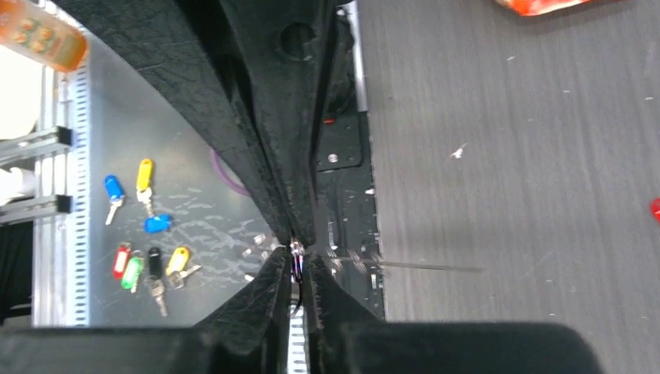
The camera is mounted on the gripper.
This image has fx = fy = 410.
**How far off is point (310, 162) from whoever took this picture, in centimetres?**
11.9

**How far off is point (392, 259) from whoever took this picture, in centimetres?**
48.4

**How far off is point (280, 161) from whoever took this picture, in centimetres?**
11.3

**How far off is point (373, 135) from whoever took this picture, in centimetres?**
51.3

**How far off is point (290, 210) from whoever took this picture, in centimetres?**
12.8

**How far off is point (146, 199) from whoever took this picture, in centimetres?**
59.5

